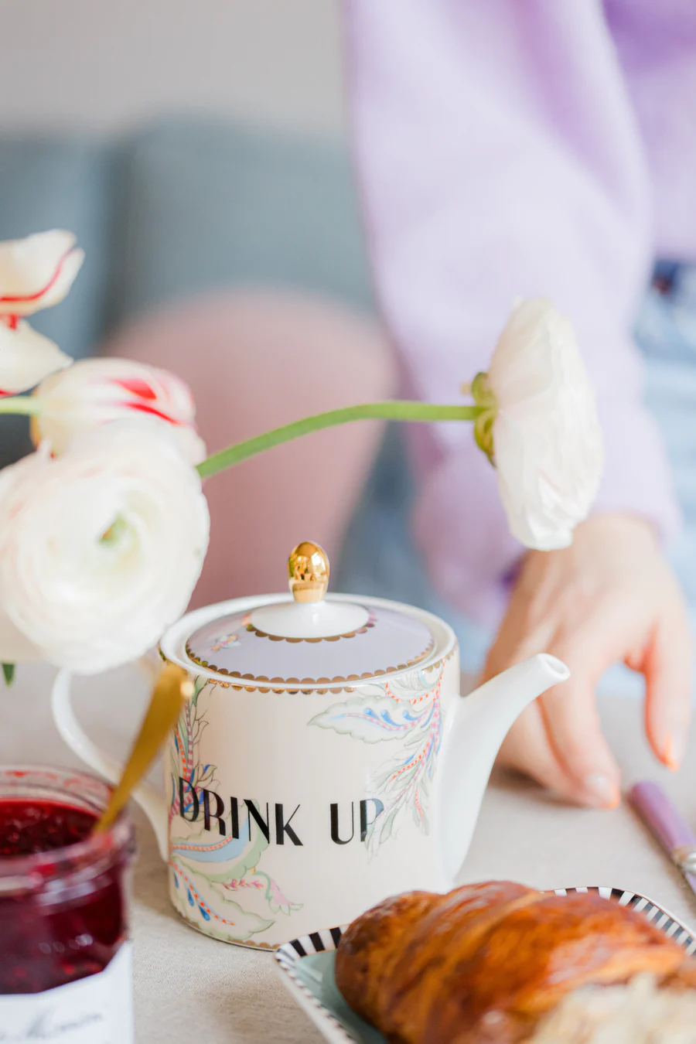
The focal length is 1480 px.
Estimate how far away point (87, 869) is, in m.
0.453
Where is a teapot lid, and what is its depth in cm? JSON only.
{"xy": [311, 635], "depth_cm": 59.4}
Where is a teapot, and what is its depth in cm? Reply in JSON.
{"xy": [315, 755], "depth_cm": 56.4}
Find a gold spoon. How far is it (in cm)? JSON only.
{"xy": [148, 737], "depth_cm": 44.4}
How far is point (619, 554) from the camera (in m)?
0.777
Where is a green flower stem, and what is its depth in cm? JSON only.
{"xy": [332, 423], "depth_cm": 55.3}
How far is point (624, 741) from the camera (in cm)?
79.8
